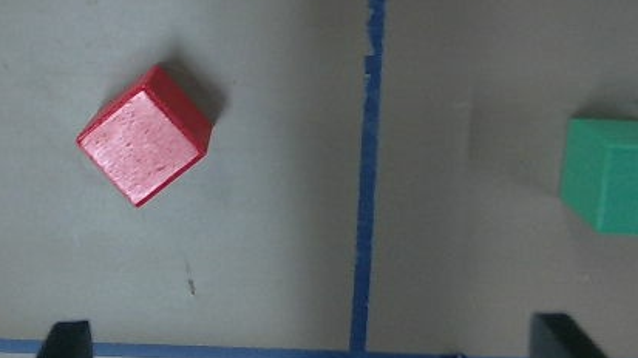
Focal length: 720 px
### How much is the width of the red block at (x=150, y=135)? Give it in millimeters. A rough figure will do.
About 63 mm.

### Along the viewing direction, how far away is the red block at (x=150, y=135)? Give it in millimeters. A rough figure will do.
About 365 mm.

